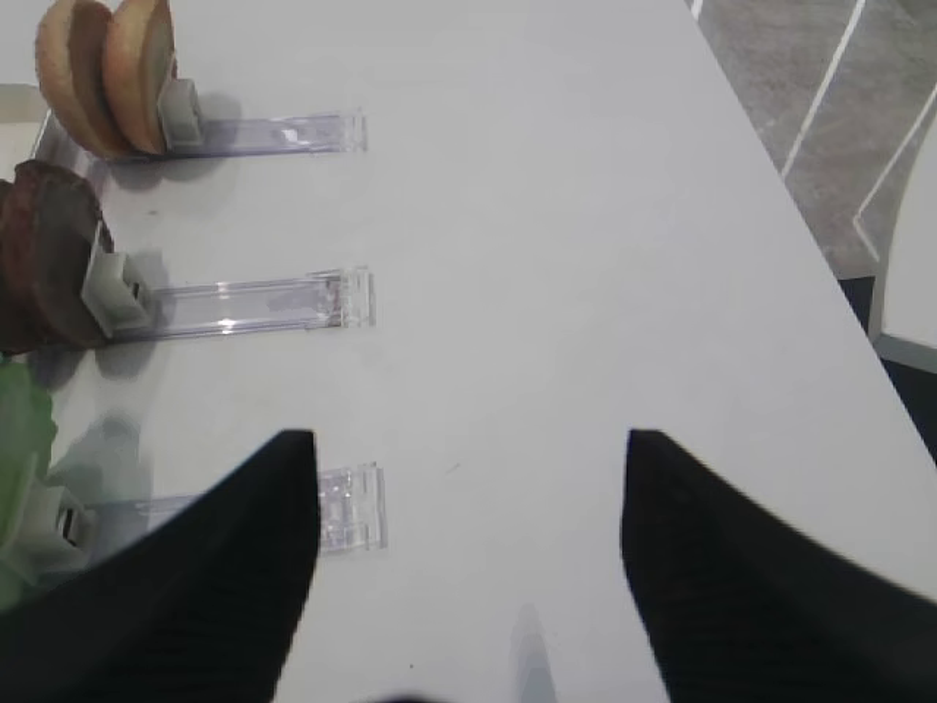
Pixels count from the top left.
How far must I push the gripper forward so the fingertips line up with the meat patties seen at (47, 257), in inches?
Approximately 7.1 in.
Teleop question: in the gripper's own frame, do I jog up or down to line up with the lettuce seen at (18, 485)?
Down.
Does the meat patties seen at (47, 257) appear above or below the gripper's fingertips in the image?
Above.
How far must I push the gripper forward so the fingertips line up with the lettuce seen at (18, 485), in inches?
Approximately 4.4 in.
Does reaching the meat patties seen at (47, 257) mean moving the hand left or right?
Left.
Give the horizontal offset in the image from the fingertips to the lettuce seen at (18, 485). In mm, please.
155 mm left.
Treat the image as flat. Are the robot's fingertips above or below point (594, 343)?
Below.
